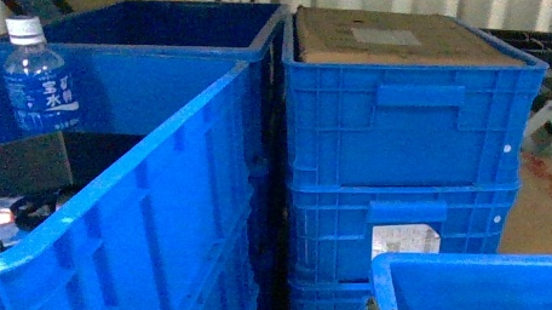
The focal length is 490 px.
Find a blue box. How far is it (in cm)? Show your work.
Position in the image: (368, 125)
Edge pixels: (287, 102), (528, 114)
Size in pixels = sqrt((528 - 287)**2 + (114 - 102)**2) = 241 px
Real size ~ 29.8 cm
Distance = focal length * real size / size in pixels = 490 * 29.8 / 241 = 60.6 cm
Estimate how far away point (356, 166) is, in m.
0.620
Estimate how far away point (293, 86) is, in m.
0.564
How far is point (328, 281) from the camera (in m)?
0.703
